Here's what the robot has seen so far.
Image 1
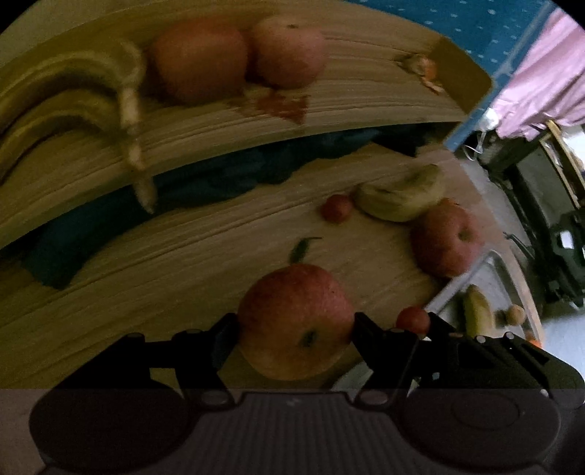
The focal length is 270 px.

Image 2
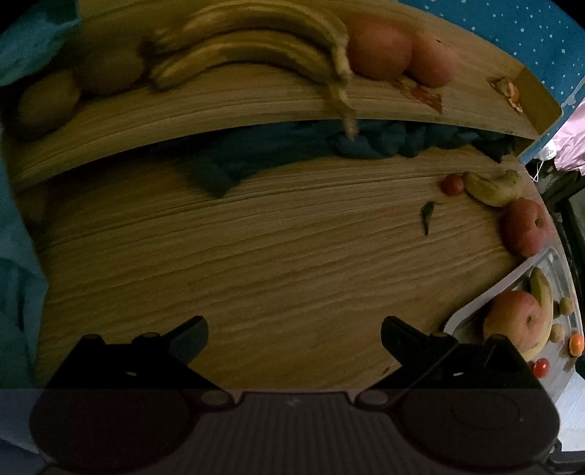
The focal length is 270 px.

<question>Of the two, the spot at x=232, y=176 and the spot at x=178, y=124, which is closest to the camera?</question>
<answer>the spot at x=178, y=124</answer>
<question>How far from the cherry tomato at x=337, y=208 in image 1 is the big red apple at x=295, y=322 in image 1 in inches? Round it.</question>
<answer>5 inches</answer>
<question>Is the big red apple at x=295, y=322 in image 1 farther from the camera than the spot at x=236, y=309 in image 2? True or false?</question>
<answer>false</answer>
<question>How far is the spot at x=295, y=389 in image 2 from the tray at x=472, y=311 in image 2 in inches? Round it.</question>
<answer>7 inches</answer>
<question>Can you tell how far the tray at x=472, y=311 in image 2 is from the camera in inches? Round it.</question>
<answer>8 inches</answer>
